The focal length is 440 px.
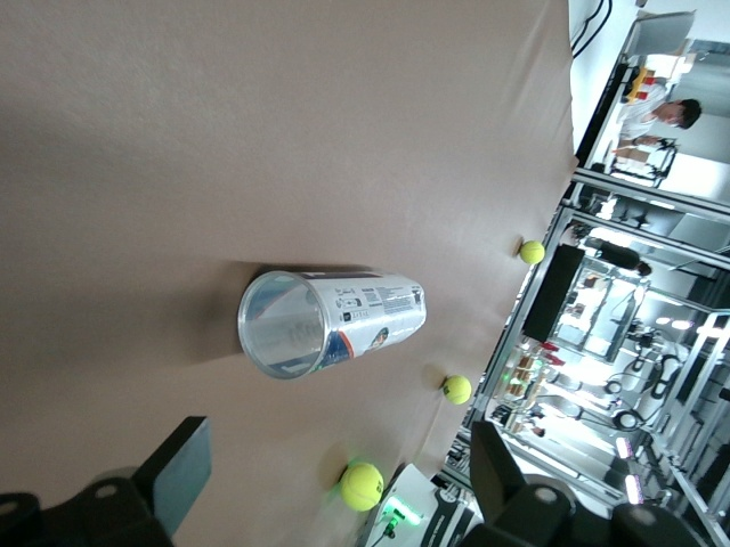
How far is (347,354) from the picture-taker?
13.47 inches

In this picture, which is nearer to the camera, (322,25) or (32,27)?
(32,27)

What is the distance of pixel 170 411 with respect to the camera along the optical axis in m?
0.300

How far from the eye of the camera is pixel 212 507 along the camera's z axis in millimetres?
393

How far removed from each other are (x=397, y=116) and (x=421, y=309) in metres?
0.190

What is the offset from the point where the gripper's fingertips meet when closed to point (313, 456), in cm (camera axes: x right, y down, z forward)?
(-5.8, 15.7, 37.9)

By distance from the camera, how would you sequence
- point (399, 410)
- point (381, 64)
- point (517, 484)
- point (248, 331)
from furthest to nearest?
point (399, 410) → point (381, 64) → point (248, 331) → point (517, 484)

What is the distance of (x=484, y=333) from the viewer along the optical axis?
1.300 m

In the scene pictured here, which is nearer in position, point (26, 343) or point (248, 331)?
point (26, 343)

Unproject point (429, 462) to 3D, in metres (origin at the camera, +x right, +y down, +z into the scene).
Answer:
(0.188, 0.568, 1.360)

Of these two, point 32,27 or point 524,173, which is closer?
point 32,27

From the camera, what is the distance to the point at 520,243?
1233 millimetres

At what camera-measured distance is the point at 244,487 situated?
16.82 inches

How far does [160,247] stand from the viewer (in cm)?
24.4

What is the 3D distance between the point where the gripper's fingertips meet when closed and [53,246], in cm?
15.5

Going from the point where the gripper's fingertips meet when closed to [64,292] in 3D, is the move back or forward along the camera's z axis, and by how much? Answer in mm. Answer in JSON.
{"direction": "forward", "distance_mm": 44}

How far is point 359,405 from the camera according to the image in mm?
618

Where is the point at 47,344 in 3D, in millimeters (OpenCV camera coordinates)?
(-154, 32, 211)

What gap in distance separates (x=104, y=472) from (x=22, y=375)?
98 millimetres

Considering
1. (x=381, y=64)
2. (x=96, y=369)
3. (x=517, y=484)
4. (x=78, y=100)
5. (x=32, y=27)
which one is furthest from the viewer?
(x=381, y=64)

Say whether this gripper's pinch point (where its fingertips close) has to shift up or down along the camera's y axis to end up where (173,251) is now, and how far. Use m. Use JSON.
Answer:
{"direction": "up", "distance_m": 0.078}

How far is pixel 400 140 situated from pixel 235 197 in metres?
0.208

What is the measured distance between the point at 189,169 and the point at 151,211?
3.1cm

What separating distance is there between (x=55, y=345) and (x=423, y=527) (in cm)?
91.8

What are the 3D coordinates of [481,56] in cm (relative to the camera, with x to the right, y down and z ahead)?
(13.4, -26.2, 51.8)

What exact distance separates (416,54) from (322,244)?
191mm

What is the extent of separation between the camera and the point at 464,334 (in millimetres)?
1058
